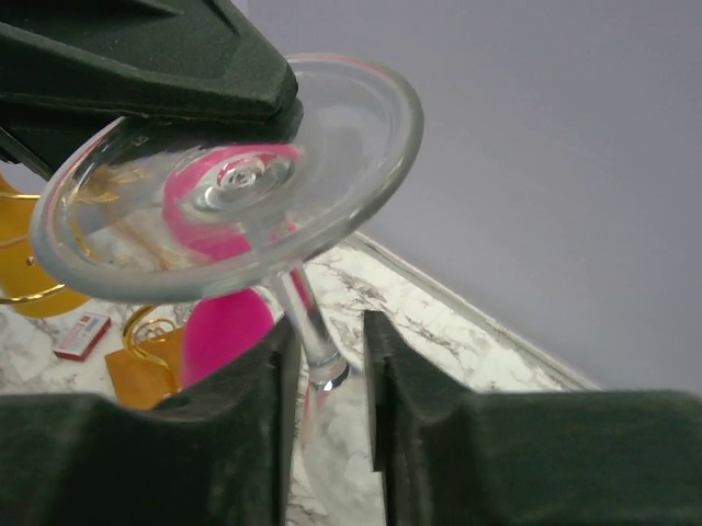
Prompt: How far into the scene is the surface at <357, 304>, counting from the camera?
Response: around 70.4 centimeters

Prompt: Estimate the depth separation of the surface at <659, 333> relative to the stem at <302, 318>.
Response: around 42.2 centimeters

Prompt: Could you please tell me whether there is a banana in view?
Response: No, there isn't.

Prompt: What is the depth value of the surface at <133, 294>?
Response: around 7.2 centimeters

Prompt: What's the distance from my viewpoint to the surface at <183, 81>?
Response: around 8.7 centimeters

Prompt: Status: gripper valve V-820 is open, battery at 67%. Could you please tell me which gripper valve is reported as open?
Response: V-820

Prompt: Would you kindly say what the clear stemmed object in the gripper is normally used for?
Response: Drinking, such as wine

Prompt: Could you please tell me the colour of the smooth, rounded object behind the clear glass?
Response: Bright pink

